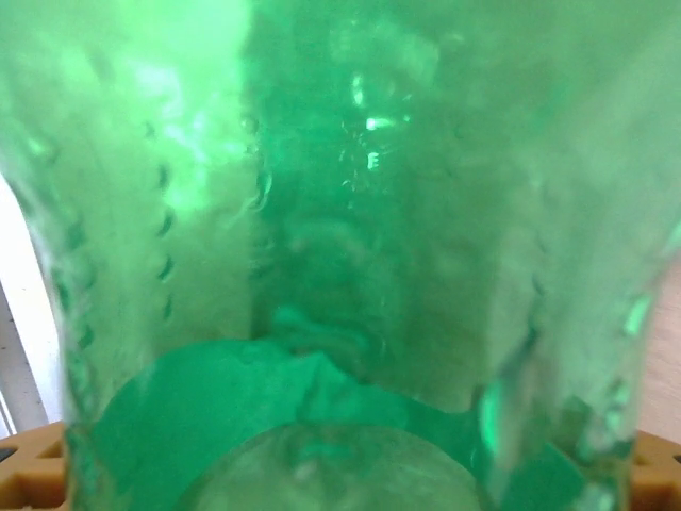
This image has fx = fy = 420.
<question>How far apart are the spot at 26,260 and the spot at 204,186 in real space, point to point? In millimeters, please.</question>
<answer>55 millimetres</answer>
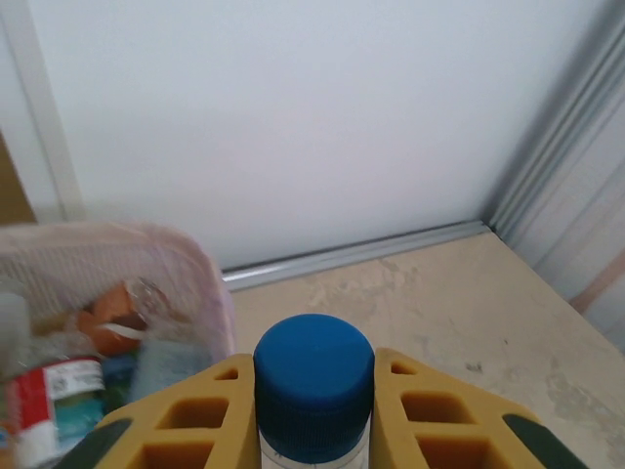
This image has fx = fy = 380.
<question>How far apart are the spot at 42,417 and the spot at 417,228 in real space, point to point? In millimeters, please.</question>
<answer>851 millimetres</answer>
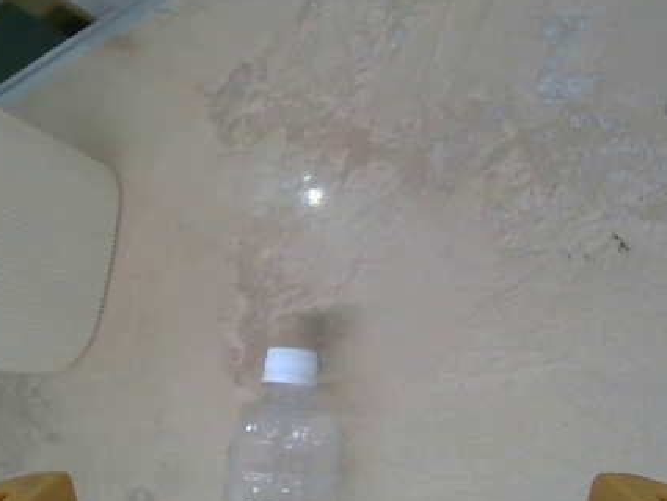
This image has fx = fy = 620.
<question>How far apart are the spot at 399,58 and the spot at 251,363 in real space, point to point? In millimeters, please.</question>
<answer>227 millimetres</answer>
